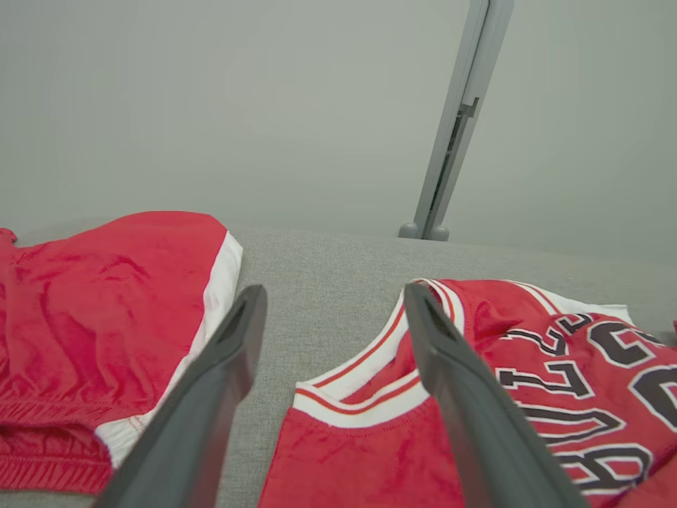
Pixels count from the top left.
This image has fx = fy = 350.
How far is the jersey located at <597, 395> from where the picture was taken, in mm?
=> Around 191 millimeters.
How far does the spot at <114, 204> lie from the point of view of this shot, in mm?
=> Approximately 693 millimeters.
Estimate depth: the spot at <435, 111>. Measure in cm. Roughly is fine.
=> Approximately 64 centimeters.
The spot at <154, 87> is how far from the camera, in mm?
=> That's 593 millimeters.
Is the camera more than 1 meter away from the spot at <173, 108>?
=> nope
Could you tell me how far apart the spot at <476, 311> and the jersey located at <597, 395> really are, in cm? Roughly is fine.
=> Around 9 centimeters, point to point.
